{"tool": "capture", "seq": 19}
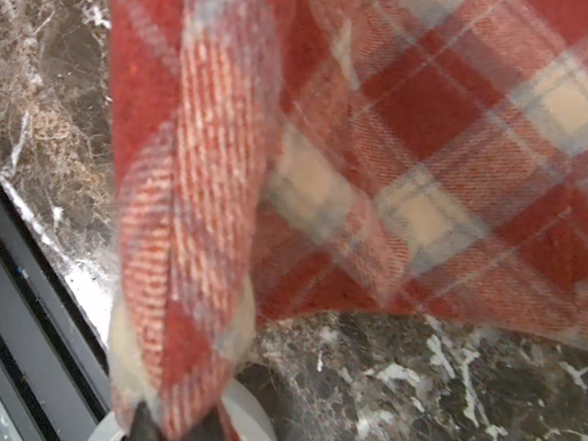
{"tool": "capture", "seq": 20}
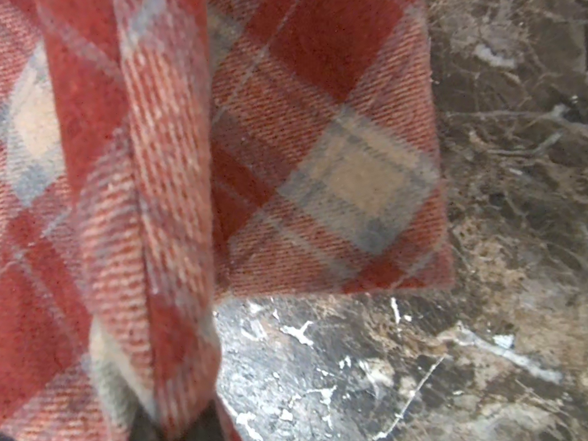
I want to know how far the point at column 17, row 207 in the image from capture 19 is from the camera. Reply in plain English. Relative to the camera, the point at column 17, row 207 in the image from capture 19 sits at a depth of 21.7cm.
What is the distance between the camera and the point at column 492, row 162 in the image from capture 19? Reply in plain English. The estimated depth of the point at column 492, row 162 in the image from capture 19 from the camera is 25.1cm.
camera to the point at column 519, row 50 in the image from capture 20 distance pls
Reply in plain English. The point at column 519, row 50 in the image from capture 20 has a depth from the camera of 19.0cm.
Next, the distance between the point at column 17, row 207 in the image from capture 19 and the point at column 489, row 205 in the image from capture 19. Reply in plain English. The distance of the point at column 17, row 207 in the image from capture 19 from the point at column 489, row 205 in the image from capture 19 is about 26.2cm.
